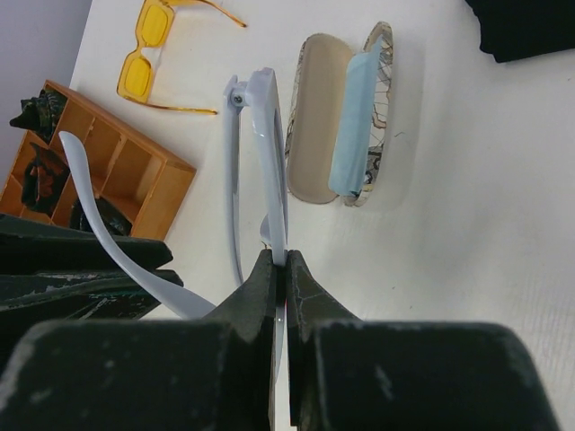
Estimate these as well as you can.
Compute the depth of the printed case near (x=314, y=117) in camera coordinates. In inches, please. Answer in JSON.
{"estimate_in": 12.7}
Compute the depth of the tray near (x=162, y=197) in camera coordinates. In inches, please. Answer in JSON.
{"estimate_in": 16.2}
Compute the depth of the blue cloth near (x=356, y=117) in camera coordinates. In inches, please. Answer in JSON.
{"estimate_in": 12.9}
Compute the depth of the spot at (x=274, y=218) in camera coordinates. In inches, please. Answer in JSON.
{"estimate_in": 4.3}
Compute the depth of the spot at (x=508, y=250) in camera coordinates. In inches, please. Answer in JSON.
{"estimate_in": 10.4}
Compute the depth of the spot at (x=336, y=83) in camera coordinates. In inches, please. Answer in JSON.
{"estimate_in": 13.3}
